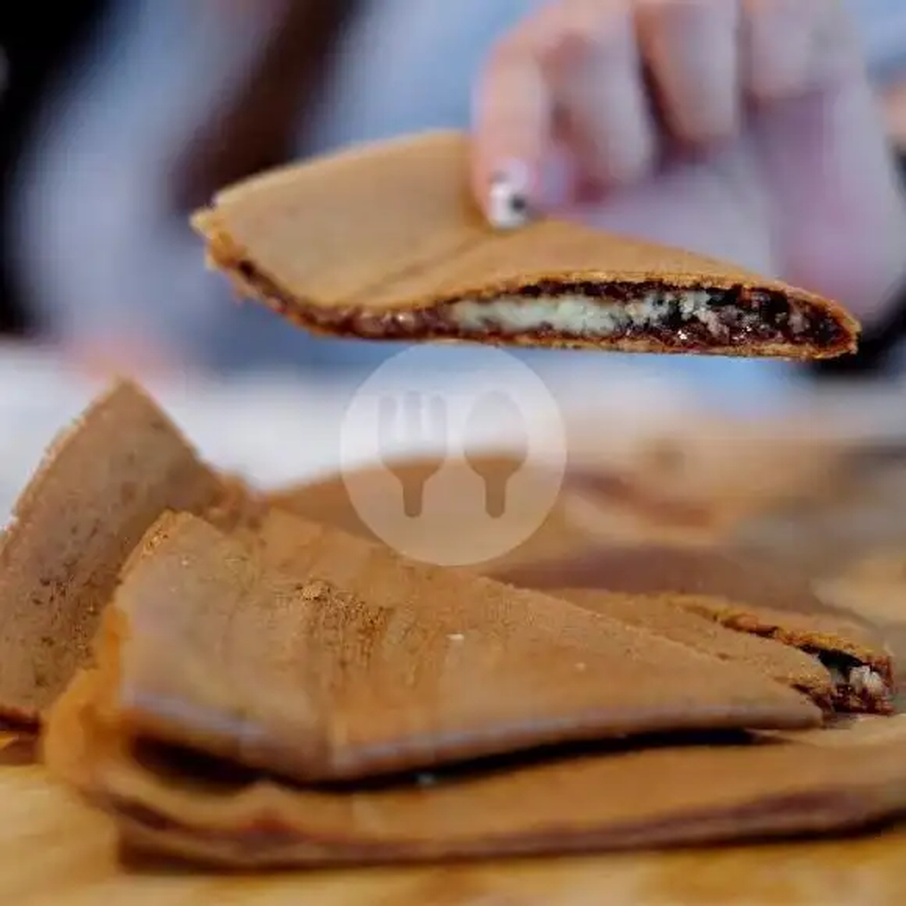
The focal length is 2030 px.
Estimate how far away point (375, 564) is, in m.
0.350
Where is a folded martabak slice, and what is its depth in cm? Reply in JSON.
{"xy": [392, 658], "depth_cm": 30.9}
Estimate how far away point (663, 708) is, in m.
0.298
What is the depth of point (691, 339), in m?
0.367
